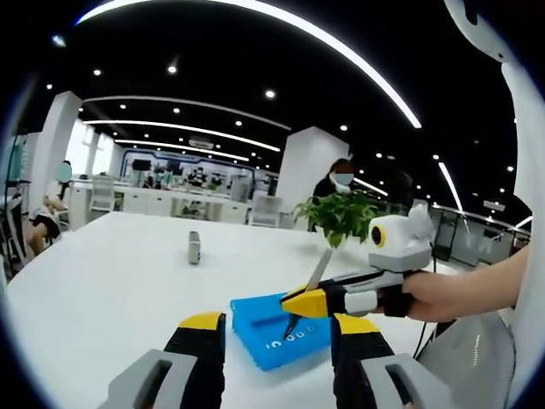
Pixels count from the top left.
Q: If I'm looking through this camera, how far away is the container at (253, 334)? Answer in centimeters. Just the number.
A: 19.0
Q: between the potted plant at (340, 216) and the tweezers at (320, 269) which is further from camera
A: potted plant
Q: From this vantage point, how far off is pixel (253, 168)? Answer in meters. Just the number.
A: 5.489
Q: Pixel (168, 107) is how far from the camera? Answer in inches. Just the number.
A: 135.2
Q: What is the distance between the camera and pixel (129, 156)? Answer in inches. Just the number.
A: 175.5
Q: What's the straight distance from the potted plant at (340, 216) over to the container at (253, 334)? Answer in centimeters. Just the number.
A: 59.9
